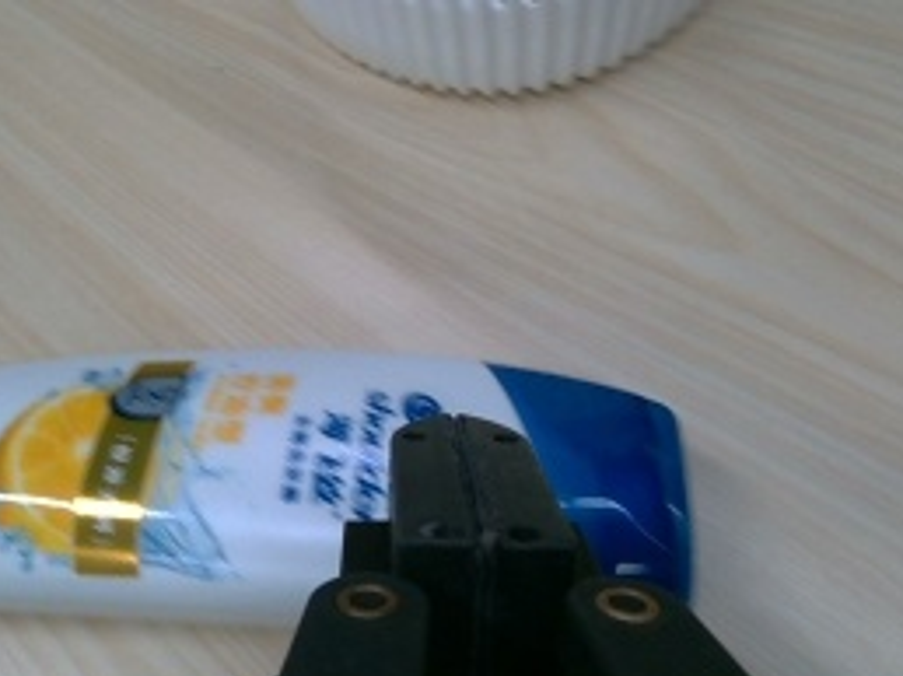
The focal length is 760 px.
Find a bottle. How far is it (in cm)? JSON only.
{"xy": [138, 481], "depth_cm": 14.0}
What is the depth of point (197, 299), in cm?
20.7
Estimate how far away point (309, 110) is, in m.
0.232
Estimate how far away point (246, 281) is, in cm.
20.7
